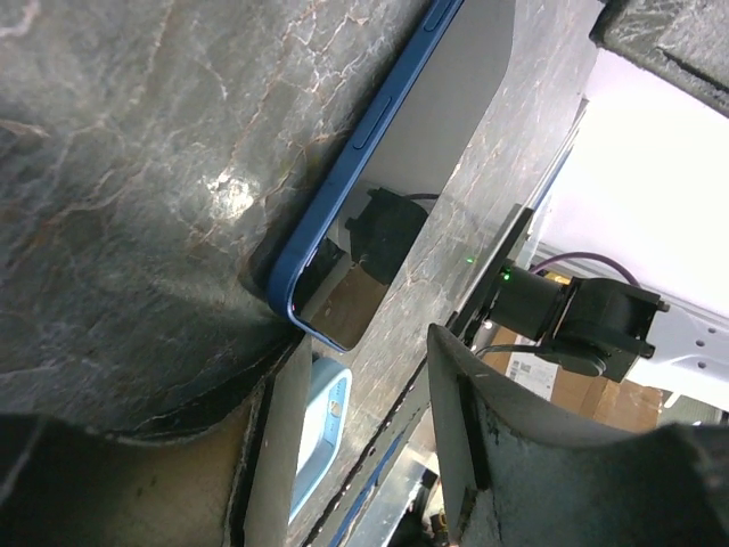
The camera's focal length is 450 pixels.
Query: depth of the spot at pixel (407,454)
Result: 47.8 cm
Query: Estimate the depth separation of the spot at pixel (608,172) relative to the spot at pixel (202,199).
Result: 54.9 cm
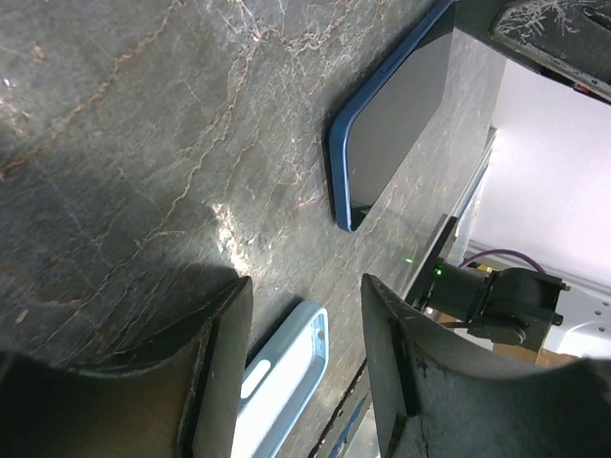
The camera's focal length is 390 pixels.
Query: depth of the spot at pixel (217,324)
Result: 9.5 cm
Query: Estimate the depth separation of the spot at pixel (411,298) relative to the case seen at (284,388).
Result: 23.5 cm
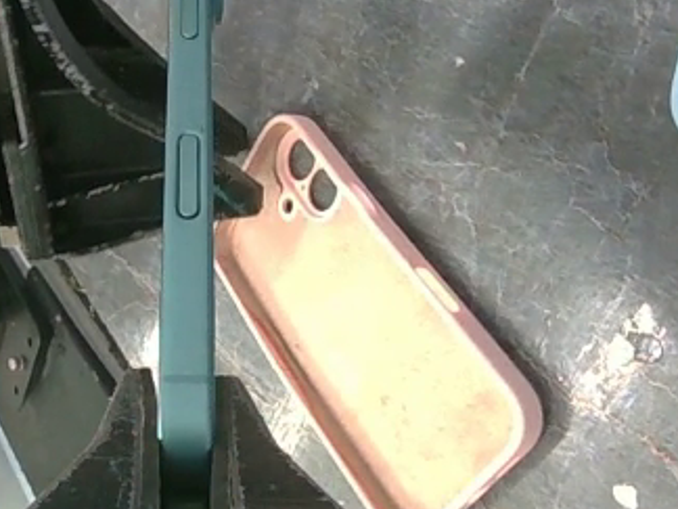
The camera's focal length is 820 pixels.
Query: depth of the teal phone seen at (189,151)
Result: 13.1 cm
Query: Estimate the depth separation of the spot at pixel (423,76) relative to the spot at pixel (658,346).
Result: 5.1 cm
